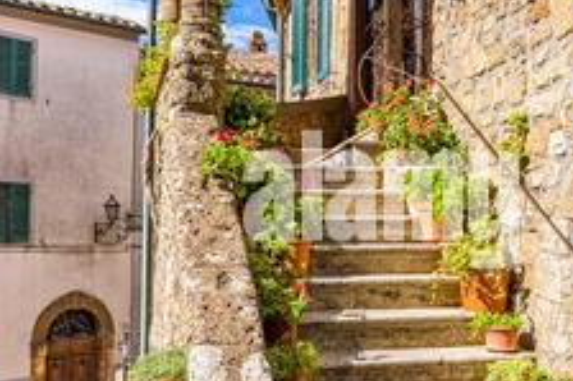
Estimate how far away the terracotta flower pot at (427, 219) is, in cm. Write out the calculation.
Endpoints: (427, 201), (427, 242)
Actual size ≈ 29.2 cm
Size in the image = 242 - 201 = 41 px
Focal length ≈ 750 px
Distance from the camera = focal length × actual size / size in the image = 750 × 29.2 / 41 = 534.1 cm
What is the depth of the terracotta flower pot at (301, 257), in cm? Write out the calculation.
Endpoints: (301, 237), (301, 277)
Actual size ≈ 24.1 cm
Size in the image = 277 - 237 = 40 px
Distance from the camera = focal length × actual size / size in the image = 750 × 24.1 / 40 = 451.9 cm
